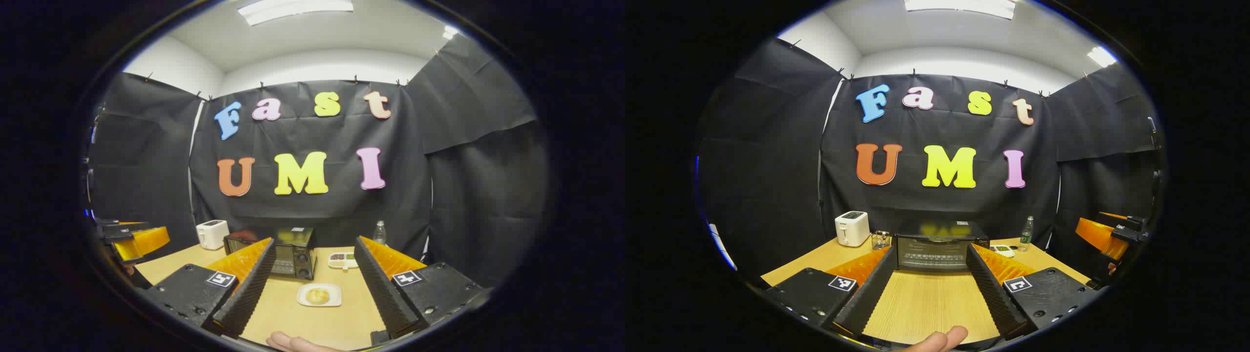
How far back from the lens is the white plate at [319, 295] in inches? Just the number.
Answer: 14.4
Measure the straight-line distance from the surface at [399, 176] to the surface at [417, 244]. (in inches) Just the number.
Answer: 24.5
Based on this photo, what's the distance between the white plate at [319, 295] and the surface at [231, 188] in inches? Just the number.
Answer: 38.0
i need the depth for the surface at [399, 176]
(in inches) Just the number.
Answer: 39.1
